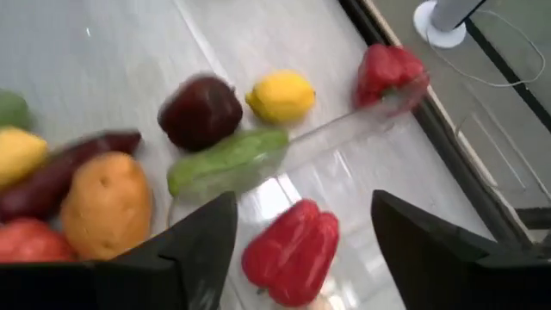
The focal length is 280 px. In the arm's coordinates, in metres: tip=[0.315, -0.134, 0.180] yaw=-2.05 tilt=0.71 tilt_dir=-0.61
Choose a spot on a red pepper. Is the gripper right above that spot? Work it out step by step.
Red pepper: at (293, 250)
Where the gripper would land: (273, 232)
Offset right in the image ≈ 0.015 m
Offset up in the image ≈ -0.014 m
Image right, in the arm's axes = (cos(yaw), sin(yaw)) = (cos(-2.05), sin(-2.05)) = (-0.461, -0.887)
Image up, in the arm's axes = (-sin(yaw), cos(yaw)) = (0.887, -0.461)
Move = offset right × image right + offset up × image up = 0.015 × (-0.461, -0.887) + (-0.014) × (0.887, -0.461) = (-0.019, -0.007) m
Goal = tip + move = (0.315, -0.134) + (-0.019, -0.007) = (0.296, -0.141) m
Length of the move = √((-0.019)² + (-0.007)²) = 0.02025 m
Lined up (within 0.02 m)? 0.02025 ≥ 0.02, so no
